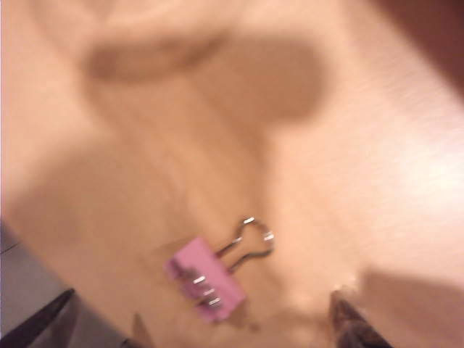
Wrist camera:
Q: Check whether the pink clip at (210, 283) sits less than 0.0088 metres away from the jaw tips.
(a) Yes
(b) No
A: b
